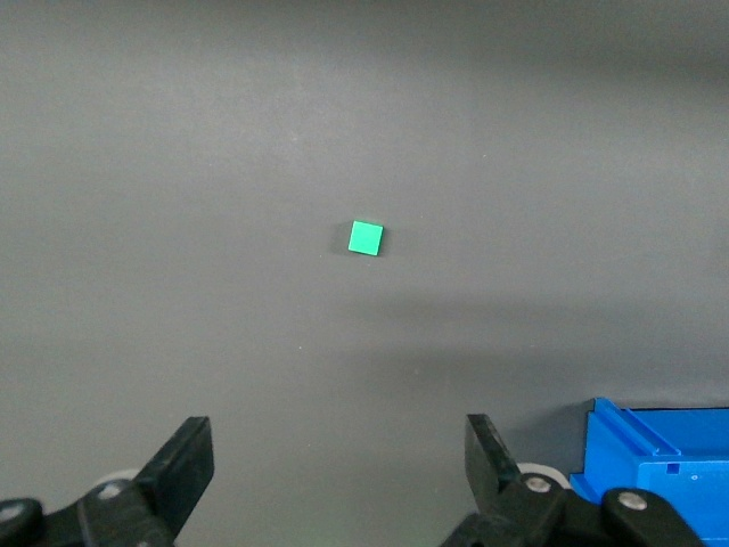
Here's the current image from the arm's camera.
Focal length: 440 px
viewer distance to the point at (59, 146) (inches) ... 21.1
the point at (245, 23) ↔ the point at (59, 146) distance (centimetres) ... 27.3
